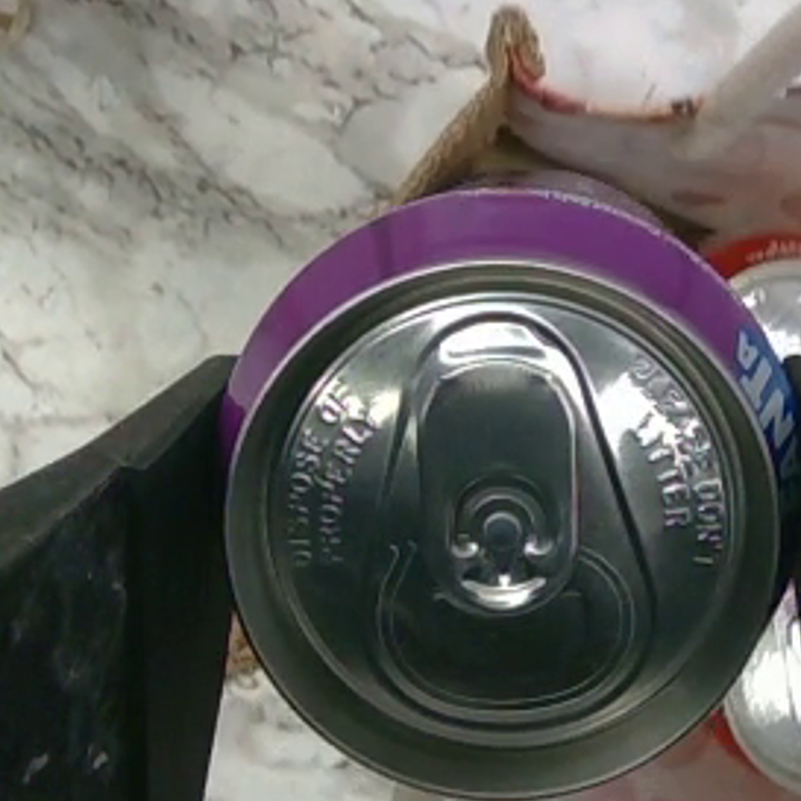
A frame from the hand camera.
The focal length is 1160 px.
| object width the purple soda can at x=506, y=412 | 5.7 centimetres |
